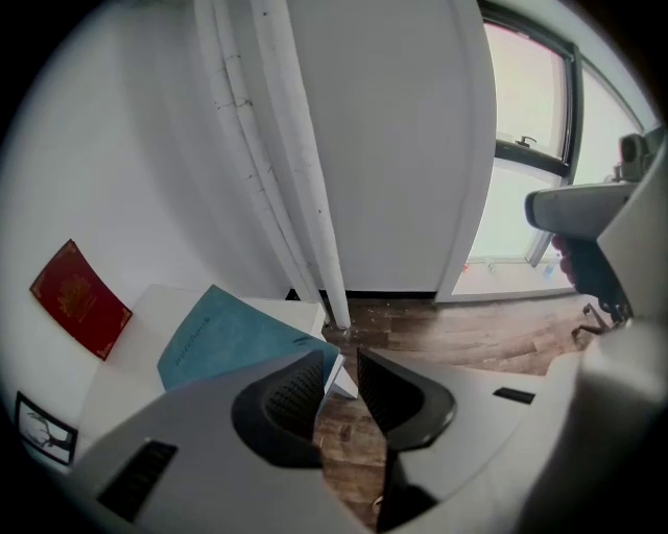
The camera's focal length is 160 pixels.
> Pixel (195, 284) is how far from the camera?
Maybe 49.5 cm.
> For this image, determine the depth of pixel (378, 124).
Roughly 40.3 cm.
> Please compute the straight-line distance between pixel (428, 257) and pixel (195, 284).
roughly 104.8 cm
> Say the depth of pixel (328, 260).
Depth: 56.6 cm.
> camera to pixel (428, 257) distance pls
About 73.2 cm from the camera.
